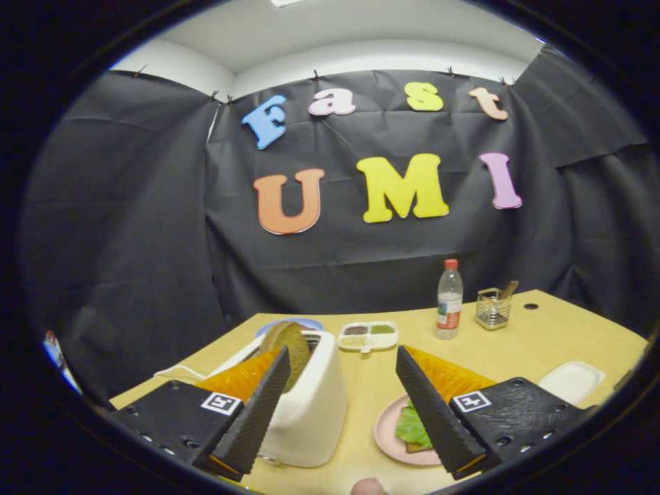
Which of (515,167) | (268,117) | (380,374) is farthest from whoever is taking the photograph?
(268,117)

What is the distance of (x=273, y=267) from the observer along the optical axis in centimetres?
92.9

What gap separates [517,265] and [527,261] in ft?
0.23

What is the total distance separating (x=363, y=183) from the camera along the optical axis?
88.8 cm

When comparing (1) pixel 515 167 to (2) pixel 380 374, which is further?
(1) pixel 515 167

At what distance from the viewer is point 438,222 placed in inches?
32.81

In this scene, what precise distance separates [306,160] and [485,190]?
825 mm

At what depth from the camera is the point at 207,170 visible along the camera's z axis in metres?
0.92

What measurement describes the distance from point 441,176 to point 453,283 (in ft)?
1.99

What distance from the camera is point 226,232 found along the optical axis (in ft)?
2.98

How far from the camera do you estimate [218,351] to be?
51.4cm

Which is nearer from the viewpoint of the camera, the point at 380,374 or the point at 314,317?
the point at 380,374

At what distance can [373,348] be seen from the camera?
483 mm

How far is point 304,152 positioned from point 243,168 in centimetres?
31.3

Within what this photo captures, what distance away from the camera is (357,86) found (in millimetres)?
859

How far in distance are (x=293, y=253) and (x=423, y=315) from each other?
1.921 feet

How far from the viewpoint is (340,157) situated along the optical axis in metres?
0.90

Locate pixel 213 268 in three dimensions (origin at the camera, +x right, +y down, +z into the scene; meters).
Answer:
(-0.533, 0.106, 0.904)

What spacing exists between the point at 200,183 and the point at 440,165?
1.10 m

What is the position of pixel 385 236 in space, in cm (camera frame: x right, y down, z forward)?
(22.2, -5.3, 87.5)

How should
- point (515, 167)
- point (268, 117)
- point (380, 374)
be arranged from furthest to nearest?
point (268, 117), point (515, 167), point (380, 374)

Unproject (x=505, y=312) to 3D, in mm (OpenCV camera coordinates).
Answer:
(469, 202, 430)

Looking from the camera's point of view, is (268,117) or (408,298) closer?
(408,298)
